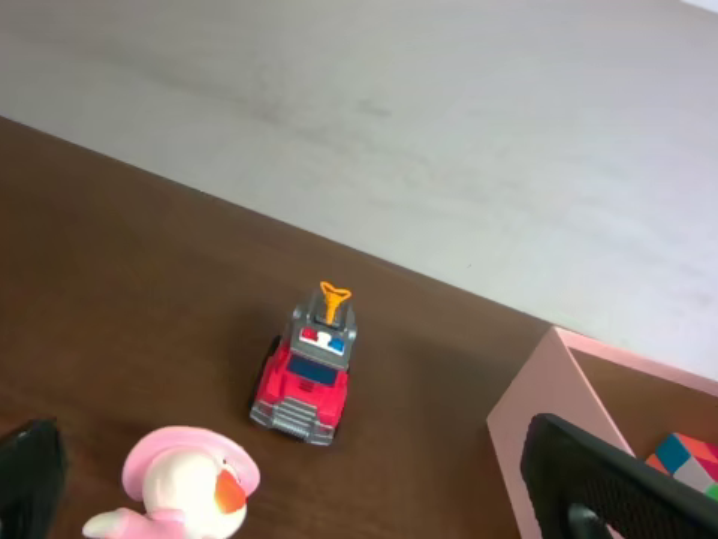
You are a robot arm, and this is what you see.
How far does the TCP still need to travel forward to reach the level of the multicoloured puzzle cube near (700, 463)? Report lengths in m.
0.188 m
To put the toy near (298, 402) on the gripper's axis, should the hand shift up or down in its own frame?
down
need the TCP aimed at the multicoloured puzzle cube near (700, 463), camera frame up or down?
down
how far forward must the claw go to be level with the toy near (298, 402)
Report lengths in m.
0.169 m
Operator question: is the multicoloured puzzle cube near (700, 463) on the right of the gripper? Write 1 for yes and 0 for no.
1
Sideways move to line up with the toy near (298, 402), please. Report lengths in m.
0.001 m right
